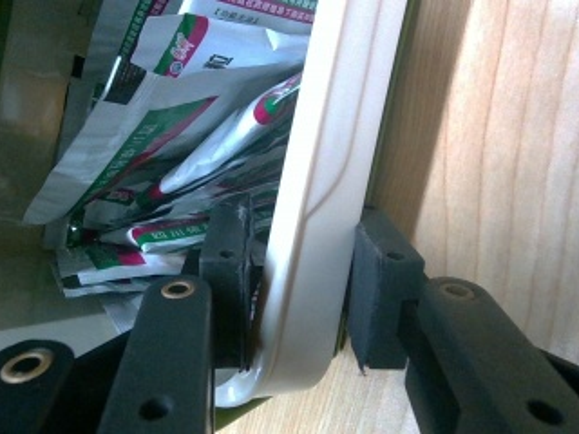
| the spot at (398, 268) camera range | 7 cm |
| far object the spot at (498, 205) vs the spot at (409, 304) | The spot at (498, 205) |
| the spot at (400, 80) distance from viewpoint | 14 cm |
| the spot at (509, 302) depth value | 10 cm |
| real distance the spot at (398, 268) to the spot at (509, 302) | 5 cm |
